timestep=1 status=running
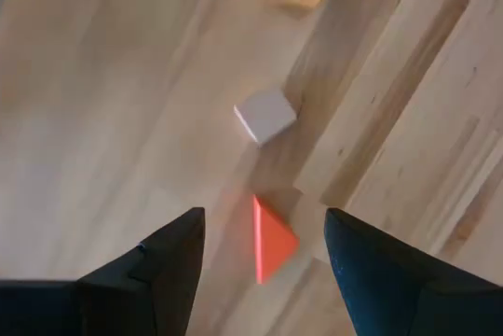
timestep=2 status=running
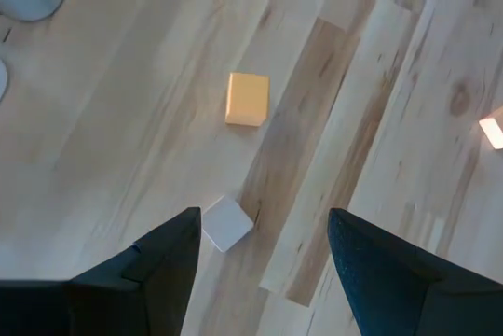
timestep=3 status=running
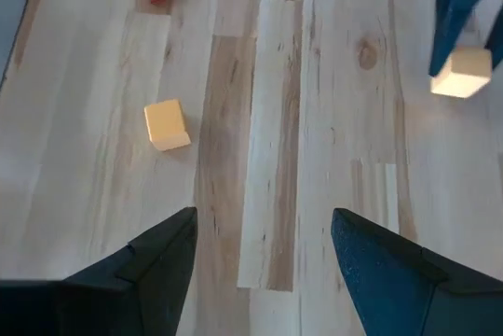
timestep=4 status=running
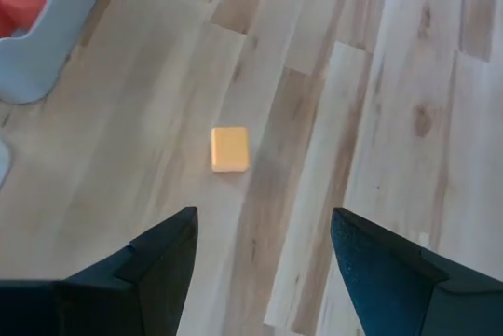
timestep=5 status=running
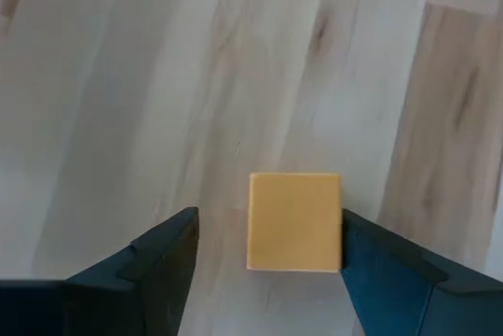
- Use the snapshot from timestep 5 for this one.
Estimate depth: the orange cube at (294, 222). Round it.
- 10 centimetres.
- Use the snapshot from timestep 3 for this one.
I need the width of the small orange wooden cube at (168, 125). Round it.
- It's about 3 centimetres across.
